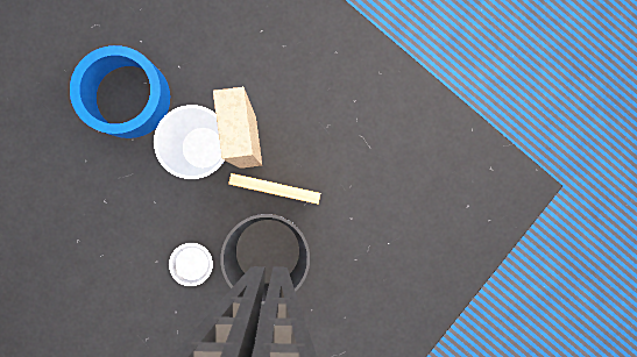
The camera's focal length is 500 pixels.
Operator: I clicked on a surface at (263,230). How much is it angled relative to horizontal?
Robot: 0°
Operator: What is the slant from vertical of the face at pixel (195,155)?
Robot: 90°
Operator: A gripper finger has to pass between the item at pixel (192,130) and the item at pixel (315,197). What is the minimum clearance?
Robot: 16 millimeters
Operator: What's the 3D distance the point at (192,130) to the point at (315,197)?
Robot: 165 millimeters
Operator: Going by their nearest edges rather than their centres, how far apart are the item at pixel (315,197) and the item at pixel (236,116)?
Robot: 8 millimeters
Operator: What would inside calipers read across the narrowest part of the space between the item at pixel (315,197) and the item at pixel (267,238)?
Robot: 23 millimeters
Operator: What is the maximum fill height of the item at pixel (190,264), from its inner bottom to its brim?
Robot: 6 millimeters
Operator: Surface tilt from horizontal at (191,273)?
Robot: 3°
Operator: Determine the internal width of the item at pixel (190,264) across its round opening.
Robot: 44 millimeters
